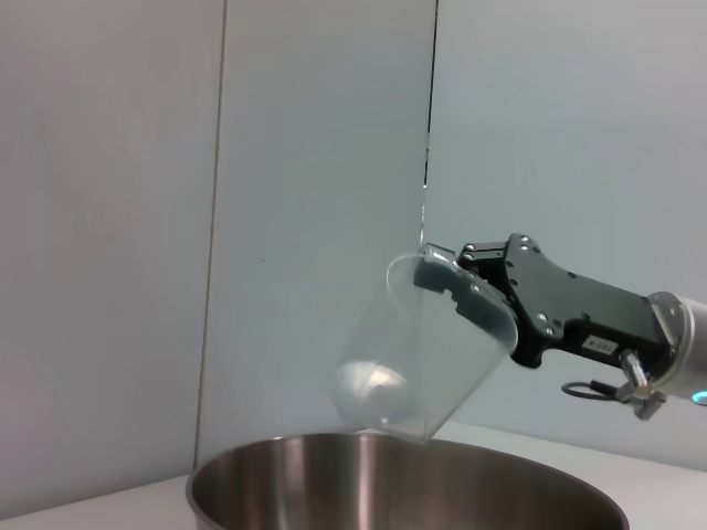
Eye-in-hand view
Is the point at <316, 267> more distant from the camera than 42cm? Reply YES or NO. YES
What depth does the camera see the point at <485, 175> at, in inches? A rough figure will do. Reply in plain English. Seen from the camera, the point at <485, 175> lies at a depth of 35in.
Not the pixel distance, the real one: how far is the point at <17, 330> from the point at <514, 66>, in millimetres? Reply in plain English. Straight-line distance, the point at <17, 330> to the point at <514, 66>: 672mm.
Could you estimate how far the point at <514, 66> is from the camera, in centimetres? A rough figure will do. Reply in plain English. The point at <514, 66> appears at a camera distance of 88cm.
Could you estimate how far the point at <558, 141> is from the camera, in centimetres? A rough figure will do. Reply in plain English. In this image, the depth of the point at <558, 141> is roughly 85cm.
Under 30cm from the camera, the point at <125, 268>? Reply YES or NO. NO
